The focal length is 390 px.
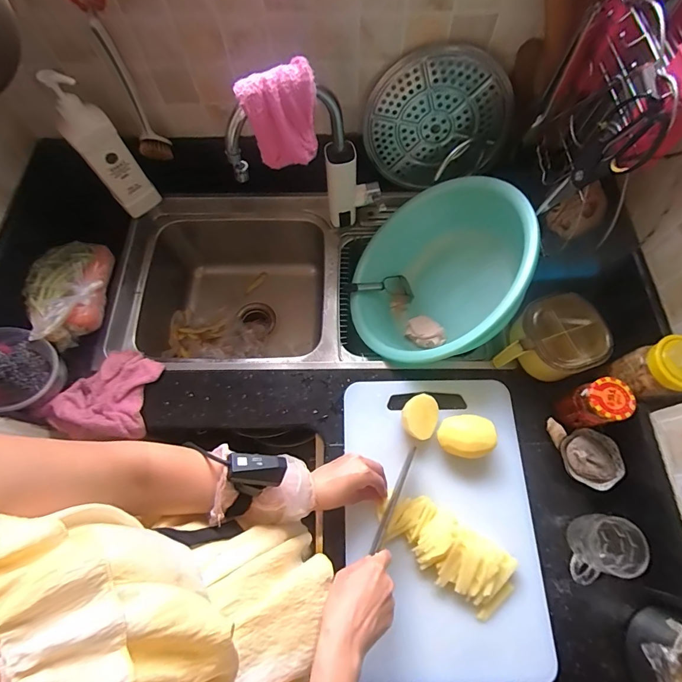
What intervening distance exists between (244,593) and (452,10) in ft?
2.763

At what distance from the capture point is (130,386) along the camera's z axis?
0.714 meters

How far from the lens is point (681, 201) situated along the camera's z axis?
0.602 metres

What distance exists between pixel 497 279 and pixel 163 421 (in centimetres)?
67.7

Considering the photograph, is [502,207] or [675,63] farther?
[502,207]

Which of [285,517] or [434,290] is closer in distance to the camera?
[285,517]

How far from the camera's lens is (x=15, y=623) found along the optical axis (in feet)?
0.677

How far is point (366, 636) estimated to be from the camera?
43.1cm

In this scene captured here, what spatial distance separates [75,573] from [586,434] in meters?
0.706

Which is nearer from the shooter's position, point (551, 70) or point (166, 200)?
point (551, 70)

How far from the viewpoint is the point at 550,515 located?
64.3cm

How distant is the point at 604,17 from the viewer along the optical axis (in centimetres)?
52.4

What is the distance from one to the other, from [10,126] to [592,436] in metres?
1.227

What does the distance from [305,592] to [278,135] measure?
2.015 feet

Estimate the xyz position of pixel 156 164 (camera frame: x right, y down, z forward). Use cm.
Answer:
(-39.9, -38.3, 84.2)

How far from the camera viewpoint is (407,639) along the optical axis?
57.9 cm

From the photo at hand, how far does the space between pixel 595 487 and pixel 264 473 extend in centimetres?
52.5

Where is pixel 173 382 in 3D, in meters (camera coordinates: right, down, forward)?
(-0.310, 0.076, 0.725)

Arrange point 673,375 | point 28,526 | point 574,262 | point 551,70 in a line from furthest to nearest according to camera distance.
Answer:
point 574,262
point 551,70
point 673,375
point 28,526

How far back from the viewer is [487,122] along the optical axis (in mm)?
739

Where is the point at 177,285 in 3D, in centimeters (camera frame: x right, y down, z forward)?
(-44.0, -15.0, 105.1)

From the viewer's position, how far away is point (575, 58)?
57.4cm

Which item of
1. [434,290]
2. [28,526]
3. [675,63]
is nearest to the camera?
[28,526]
